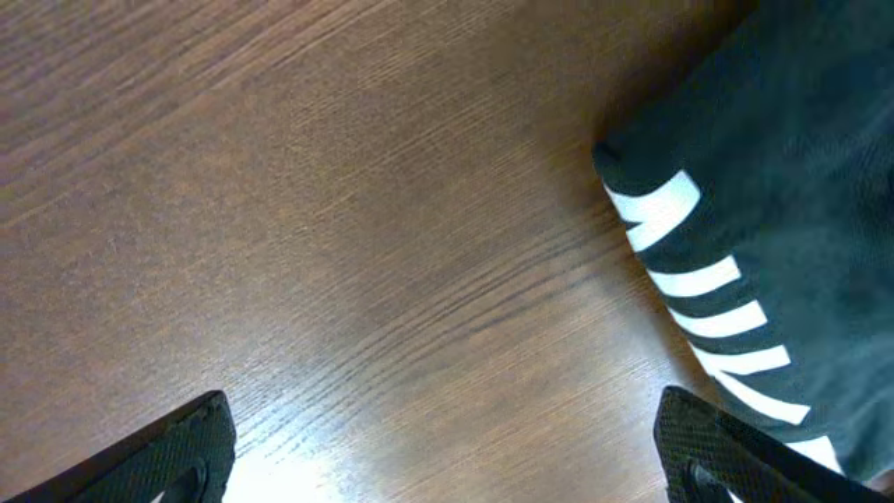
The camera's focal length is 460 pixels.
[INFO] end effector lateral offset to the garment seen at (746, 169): right 5.3 inches
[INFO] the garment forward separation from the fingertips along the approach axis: 5.1 inches
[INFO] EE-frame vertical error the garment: up 0.6 inches
